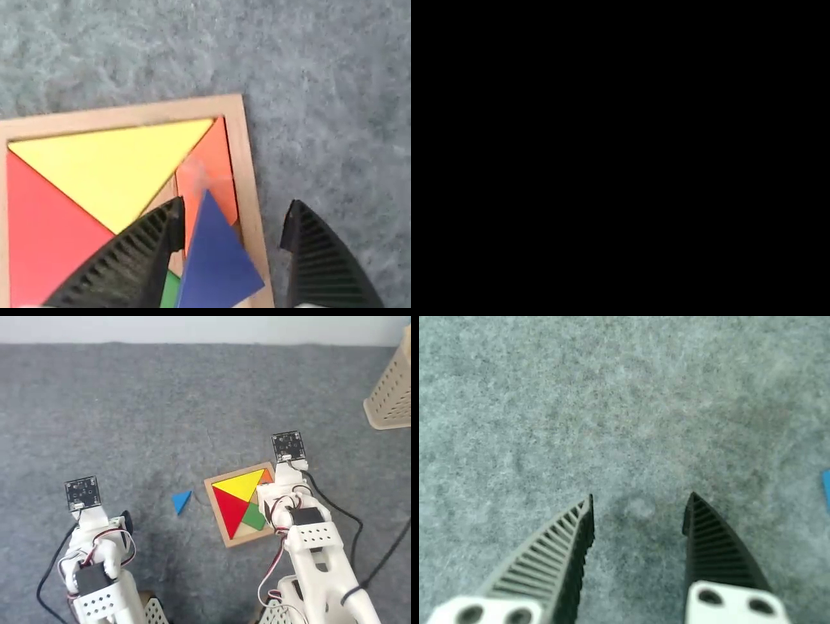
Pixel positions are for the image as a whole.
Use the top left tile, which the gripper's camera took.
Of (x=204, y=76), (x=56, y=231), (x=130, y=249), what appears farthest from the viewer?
(x=204, y=76)

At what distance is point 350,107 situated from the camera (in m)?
0.17

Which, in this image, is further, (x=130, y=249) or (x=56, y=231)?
(x=56, y=231)

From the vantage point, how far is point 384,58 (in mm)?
179

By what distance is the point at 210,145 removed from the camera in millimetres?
164

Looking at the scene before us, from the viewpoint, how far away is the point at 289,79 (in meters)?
0.18

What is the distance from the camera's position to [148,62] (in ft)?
0.59

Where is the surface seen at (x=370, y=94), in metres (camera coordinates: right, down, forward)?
(0.084, -0.030, 0.175)

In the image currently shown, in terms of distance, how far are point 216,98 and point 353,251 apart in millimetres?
97

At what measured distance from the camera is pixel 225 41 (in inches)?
7.13

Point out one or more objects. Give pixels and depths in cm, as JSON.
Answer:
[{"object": "dark-blue triangle", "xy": [213, 267], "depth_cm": 14.5}]

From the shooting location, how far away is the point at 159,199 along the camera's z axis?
6.26 inches

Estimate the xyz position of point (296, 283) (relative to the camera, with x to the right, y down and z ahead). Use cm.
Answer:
(2.3, 3.2, 8.6)

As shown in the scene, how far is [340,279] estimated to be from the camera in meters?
0.09

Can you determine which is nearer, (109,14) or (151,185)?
(151,185)

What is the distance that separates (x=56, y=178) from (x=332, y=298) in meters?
0.13

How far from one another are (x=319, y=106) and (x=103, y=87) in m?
0.11

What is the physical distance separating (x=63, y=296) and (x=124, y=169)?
0.281ft
